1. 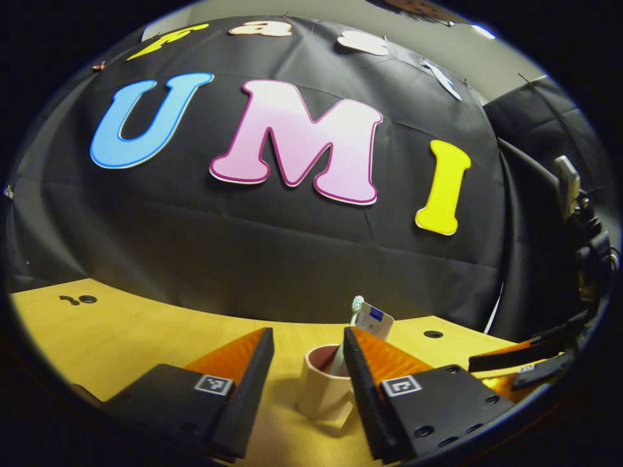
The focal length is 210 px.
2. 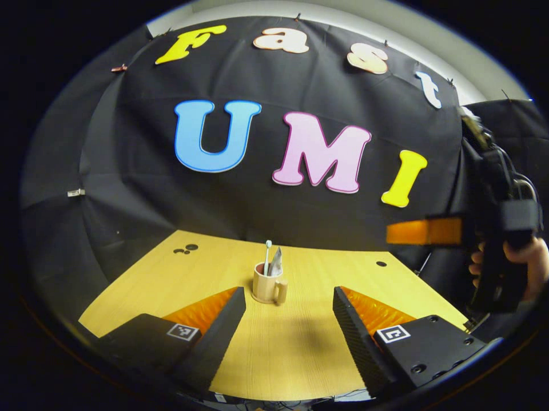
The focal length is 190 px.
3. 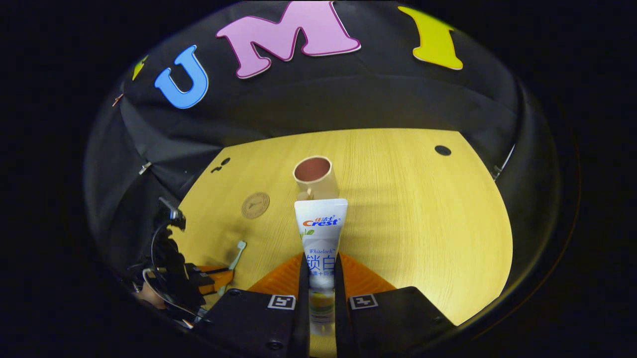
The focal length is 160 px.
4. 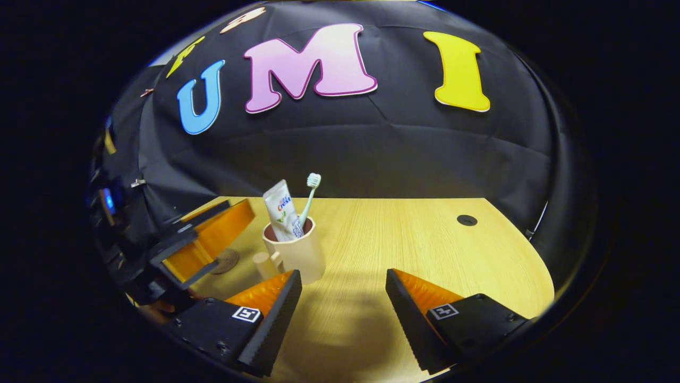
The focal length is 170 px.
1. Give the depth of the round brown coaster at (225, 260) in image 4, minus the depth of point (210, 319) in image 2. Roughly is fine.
167 mm
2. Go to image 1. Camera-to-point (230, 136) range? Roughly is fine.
About 361 mm
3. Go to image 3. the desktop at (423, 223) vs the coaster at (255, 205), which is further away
The coaster
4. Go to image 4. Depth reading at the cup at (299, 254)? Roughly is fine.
About 192 mm
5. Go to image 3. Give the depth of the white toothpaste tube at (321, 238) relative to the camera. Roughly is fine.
About 116 mm
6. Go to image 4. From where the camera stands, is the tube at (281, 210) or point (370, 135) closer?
The tube at (281, 210)
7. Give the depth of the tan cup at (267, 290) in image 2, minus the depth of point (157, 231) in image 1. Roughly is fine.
69 mm
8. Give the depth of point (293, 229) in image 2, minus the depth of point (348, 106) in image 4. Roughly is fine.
415 mm
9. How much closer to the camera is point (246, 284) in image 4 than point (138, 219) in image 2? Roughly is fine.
428 mm
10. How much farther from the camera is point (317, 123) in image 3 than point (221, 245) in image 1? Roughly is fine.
124 mm
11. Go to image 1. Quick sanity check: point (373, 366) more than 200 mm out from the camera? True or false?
False
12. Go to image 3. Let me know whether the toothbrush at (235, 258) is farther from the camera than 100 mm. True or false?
True
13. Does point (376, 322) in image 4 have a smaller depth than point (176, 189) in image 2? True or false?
True
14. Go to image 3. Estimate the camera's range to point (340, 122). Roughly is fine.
About 497 mm
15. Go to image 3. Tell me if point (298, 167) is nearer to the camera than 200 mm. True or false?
False
